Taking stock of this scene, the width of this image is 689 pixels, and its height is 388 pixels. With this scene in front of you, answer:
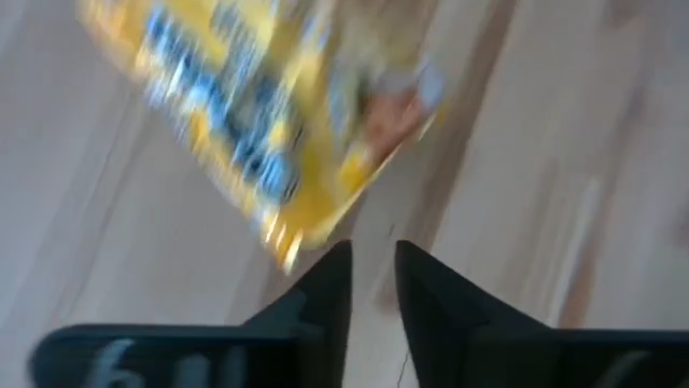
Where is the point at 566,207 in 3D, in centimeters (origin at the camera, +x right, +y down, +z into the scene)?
(12.6, 0.6, 19.9)

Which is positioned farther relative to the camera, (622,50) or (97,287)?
(622,50)

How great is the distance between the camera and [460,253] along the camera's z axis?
0.186m

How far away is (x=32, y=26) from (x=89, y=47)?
23 millimetres

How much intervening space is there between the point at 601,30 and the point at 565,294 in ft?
0.520

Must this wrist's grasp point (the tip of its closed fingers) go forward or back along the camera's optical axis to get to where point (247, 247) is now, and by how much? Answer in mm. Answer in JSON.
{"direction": "forward", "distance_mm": 56}

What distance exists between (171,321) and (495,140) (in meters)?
0.187

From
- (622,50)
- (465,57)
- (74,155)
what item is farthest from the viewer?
(622,50)

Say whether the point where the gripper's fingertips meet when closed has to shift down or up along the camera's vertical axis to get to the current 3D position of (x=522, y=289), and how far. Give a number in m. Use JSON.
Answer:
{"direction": "down", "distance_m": 0.032}

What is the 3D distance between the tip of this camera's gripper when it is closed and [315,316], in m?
0.052

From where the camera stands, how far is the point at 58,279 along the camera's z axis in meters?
0.150

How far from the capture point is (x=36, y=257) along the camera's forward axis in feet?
0.488

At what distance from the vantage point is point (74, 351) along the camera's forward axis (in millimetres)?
35

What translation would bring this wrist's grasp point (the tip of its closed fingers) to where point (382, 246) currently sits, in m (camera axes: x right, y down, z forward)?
(0.008, 0.006, 0.068)

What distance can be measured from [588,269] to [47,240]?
0.903ft

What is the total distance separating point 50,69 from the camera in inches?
5.97

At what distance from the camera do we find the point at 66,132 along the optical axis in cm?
15.2

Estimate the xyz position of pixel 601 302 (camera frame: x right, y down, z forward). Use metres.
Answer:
(0.148, 0.061, 0.201)

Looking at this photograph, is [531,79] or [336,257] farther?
[531,79]

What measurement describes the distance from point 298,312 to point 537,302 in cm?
17.9

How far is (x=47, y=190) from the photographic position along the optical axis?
0.493 ft

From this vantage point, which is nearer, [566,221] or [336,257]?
[336,257]

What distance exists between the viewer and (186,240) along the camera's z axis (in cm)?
16.0

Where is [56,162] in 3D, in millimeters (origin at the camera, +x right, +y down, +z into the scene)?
(-127, -15, 151)

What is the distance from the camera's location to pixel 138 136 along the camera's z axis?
0.158 m

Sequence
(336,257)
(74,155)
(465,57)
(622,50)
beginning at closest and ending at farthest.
(336,257) < (74,155) < (465,57) < (622,50)

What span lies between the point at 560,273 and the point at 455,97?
0.116 m
